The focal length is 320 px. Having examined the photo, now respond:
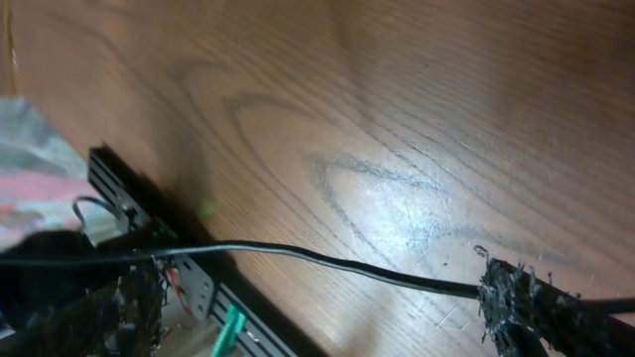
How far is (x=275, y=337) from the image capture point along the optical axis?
12.45 inches

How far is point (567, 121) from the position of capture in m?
0.174

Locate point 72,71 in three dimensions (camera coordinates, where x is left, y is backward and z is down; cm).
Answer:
(37.2, -49.1, -16.2)

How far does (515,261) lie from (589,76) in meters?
0.112

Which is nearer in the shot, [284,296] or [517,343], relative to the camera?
[517,343]

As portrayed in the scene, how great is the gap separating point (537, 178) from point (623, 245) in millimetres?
53

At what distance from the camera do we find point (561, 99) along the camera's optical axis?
0.173 metres

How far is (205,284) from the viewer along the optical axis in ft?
1.148

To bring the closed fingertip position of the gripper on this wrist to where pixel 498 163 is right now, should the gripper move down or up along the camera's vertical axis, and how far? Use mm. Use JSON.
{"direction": "up", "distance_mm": 43}

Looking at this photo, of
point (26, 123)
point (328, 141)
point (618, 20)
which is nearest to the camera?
point (618, 20)

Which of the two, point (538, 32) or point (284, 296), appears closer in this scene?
point (538, 32)

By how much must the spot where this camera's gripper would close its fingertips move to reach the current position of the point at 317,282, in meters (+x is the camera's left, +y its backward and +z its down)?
(-0.003, -0.201, 0.062)

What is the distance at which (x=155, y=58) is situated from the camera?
1.210 ft

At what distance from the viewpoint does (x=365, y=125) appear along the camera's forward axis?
0.240 metres

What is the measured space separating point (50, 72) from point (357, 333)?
0.633m

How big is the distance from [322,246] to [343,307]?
58 mm

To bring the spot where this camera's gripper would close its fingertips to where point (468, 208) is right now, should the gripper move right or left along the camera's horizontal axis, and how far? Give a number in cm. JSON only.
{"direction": "right", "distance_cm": 10.1}

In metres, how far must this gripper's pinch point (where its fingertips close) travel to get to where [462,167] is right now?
0.154

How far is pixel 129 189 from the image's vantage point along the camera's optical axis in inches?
16.46

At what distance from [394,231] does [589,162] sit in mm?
124

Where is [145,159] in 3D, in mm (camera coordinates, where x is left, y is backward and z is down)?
(223, -422, -23)

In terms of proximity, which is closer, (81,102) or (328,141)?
(328,141)

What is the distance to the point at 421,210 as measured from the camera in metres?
0.229

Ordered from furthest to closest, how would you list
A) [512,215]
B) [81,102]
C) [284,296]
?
[81,102]
[284,296]
[512,215]

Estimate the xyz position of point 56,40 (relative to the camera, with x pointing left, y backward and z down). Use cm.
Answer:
(40.8, -50.4, -21.6)

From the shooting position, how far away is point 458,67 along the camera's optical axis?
0.198m

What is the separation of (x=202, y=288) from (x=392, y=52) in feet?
0.995
